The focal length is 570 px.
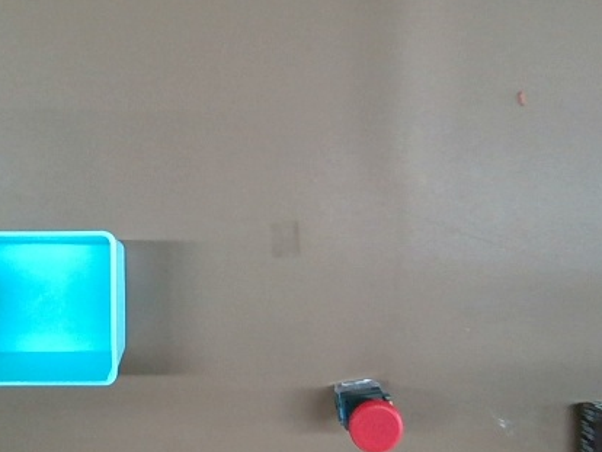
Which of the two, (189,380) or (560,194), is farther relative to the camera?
(560,194)

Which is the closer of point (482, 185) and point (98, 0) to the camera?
point (98, 0)

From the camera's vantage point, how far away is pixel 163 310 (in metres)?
0.452

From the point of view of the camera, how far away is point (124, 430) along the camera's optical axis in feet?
1.465

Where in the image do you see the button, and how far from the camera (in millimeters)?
(371,420), 400 millimeters

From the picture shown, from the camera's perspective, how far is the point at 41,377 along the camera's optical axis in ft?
1.262

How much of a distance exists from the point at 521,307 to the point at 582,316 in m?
0.055

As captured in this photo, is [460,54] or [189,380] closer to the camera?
[189,380]

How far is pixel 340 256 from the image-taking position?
47.2 cm

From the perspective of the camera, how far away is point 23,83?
1.436ft

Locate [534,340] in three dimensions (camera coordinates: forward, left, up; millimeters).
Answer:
(494, -199, -99)

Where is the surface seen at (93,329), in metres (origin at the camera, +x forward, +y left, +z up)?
(0.443, 0.169, -0.084)

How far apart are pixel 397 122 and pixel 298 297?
16.6cm

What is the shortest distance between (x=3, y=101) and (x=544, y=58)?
1.460ft

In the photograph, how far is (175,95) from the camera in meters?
0.454

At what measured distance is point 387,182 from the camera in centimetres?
47.7

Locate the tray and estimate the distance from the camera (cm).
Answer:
(15,308), 43.5 cm

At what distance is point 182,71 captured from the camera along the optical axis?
0.455 metres

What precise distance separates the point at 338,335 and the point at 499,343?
0.140m
